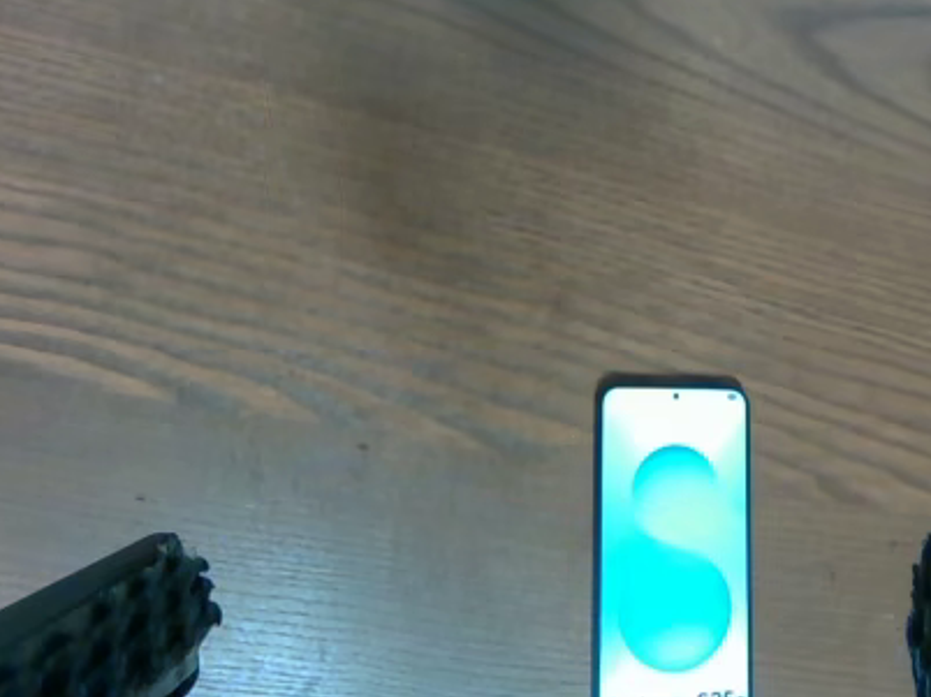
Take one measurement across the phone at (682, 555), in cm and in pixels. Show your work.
Actual span ≈ 7.5 cm
Edges: (594, 555), (749, 555)
Apparent span = 749 - 594 = 155 px
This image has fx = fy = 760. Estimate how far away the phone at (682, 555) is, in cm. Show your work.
Depth = focal length * actual span / apparent span = 760 * 7.5 / 155 = 36.8 cm
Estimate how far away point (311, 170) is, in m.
0.336
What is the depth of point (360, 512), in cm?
32.3
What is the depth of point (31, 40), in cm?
31.4
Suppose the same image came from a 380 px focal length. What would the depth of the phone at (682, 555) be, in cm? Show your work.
Depth = focal length * actual span / apparent span = 380 * 7.5 / 155 = 18.4 cm
